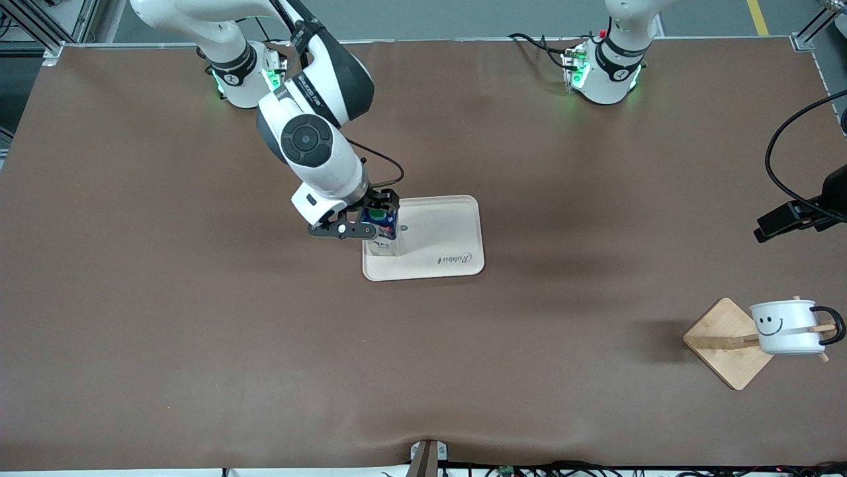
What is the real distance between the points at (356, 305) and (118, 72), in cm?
105.8
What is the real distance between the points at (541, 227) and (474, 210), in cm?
17.9
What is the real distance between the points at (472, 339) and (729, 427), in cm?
59.1
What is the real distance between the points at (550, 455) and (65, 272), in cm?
126.4
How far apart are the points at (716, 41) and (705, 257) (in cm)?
73.0
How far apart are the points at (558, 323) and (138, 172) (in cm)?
119.5
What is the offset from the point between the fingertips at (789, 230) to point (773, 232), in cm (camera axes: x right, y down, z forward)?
-7.0, 0.3, -5.8
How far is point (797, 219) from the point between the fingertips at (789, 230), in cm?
11.8
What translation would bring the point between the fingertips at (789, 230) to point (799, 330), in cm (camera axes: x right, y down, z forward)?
9.0, 16.7, 8.7
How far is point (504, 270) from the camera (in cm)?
109.6
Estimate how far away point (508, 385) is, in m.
1.000
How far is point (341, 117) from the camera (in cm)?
63.8
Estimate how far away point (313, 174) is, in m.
0.573
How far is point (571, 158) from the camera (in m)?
1.207
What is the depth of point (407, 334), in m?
1.048
